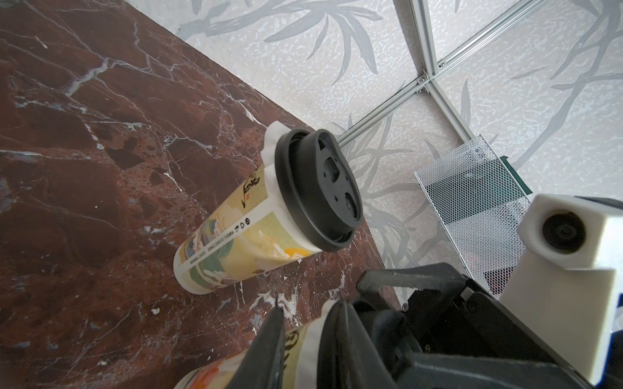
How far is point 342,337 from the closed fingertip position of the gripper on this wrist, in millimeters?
18

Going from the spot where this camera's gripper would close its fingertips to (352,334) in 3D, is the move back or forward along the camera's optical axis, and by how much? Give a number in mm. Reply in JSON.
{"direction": "back", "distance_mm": 21}

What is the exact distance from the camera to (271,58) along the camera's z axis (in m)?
0.515

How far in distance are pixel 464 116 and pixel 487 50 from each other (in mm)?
195

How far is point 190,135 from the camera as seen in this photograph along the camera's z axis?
312 millimetres

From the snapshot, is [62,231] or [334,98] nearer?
[62,231]

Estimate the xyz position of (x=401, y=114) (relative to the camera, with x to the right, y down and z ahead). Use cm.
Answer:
(32.9, -26.6, 78.5)

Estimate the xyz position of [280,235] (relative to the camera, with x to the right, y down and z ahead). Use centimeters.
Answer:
(-2.0, 2.6, 14.4)

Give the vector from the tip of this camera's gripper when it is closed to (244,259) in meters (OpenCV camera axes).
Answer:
(-0.050, -0.003, 0.072)

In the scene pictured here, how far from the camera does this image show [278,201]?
0.134m

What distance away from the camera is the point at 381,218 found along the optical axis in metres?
0.783

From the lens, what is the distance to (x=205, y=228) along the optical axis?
7.45 inches

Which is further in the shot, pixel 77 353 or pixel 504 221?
pixel 504 221

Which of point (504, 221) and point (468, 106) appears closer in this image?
point (504, 221)

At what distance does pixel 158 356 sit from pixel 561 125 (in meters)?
0.902

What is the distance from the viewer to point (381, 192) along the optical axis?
0.795 m

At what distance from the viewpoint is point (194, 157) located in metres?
0.300

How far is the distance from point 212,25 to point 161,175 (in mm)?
328

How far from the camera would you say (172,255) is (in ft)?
0.733

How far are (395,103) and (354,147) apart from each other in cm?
20.5

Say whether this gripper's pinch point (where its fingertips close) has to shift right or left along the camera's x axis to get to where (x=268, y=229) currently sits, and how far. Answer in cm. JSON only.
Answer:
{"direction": "left", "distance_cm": 2.8}

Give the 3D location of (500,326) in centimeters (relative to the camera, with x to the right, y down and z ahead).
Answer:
(11.5, 7.5, 13.1)

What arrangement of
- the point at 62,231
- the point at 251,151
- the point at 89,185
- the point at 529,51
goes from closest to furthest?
the point at 62,231 → the point at 89,185 → the point at 251,151 → the point at 529,51

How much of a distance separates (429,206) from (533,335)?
2.084ft

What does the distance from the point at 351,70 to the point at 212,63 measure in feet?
1.242

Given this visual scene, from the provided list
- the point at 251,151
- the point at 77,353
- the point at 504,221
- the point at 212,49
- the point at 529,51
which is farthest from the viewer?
the point at 529,51

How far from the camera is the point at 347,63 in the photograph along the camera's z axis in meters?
0.606
